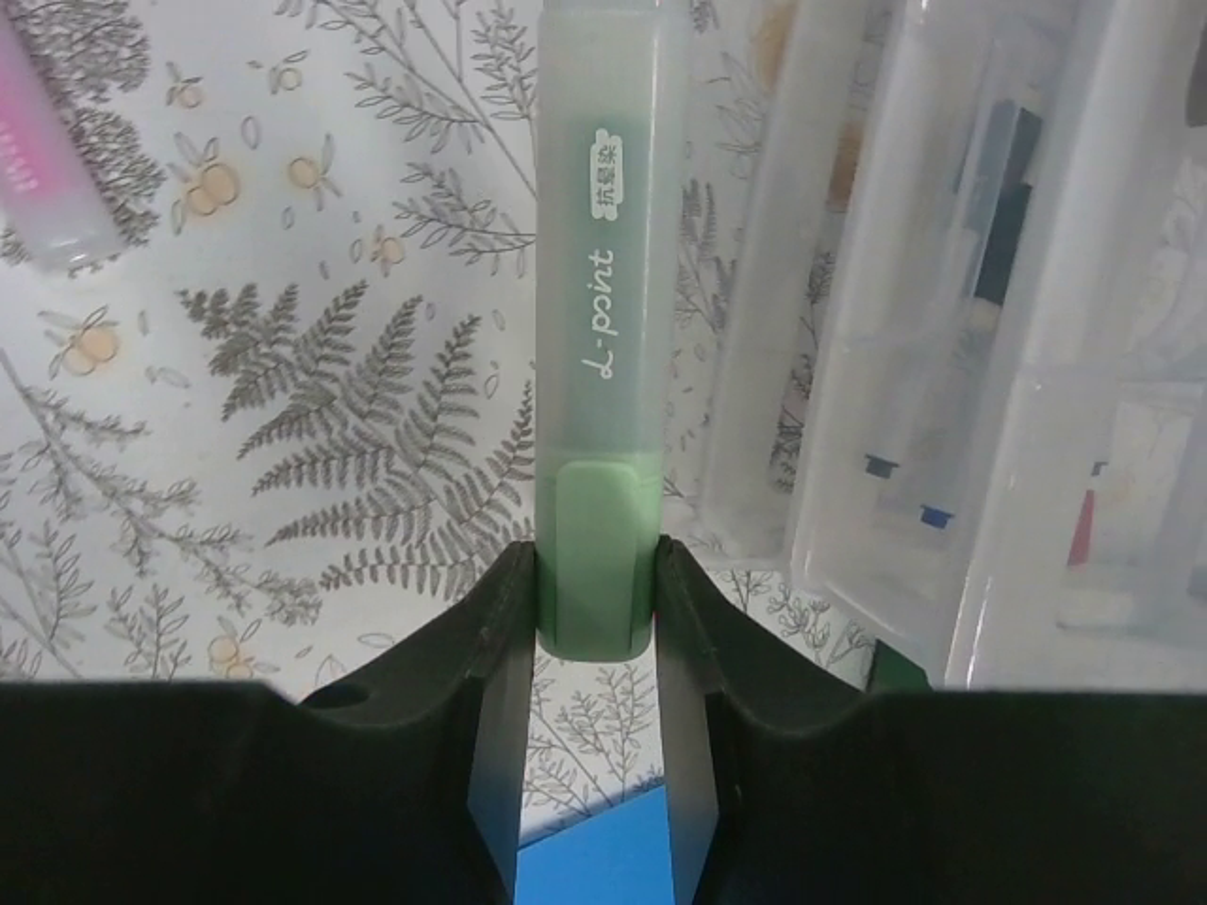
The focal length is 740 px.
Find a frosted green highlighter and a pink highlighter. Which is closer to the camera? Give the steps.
Frosted green highlighter: pixel (613, 55), depth ≈ 11.0 cm
Pink highlighter: pixel (51, 202), depth ≈ 19.8 cm
Compare the depths: 11.0 < 19.8
Closer: frosted green highlighter
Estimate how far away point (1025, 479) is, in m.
0.151
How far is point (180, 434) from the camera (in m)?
0.230
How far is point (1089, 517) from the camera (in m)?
0.157
